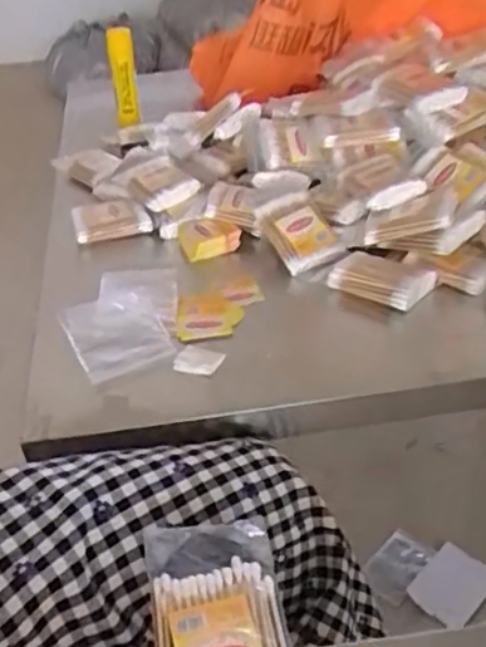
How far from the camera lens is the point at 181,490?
40.6 cm

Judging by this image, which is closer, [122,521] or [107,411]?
[122,521]

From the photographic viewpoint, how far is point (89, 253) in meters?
0.68

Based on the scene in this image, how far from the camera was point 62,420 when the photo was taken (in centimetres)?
48.1

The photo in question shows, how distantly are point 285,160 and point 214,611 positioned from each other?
0.48 metres

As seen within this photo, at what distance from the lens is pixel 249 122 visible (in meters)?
0.74

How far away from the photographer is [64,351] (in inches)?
21.31

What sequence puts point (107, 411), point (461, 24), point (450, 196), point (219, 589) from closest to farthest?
point (219, 589) < point (107, 411) < point (450, 196) < point (461, 24)

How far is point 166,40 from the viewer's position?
2422mm

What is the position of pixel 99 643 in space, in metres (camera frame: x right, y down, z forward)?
(-0.078, 0.174, 0.365)

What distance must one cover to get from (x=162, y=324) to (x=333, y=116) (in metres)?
0.29

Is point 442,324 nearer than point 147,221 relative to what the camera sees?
Yes

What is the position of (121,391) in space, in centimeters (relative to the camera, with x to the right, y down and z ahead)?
(-8.8, 4.9, 50.4)

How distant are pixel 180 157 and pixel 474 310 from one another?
357 millimetres

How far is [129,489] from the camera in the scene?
1.299ft

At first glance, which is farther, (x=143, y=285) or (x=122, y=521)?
(x=143, y=285)

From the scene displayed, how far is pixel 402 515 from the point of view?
971 mm

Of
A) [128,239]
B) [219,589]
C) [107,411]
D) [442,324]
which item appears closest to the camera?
[219,589]

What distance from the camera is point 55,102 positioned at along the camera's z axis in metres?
2.76

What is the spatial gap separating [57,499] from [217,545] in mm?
95

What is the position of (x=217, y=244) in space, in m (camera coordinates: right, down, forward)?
(-0.023, -0.071, 0.646)

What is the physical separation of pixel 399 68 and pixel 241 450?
458 millimetres

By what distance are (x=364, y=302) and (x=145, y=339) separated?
0.18 meters
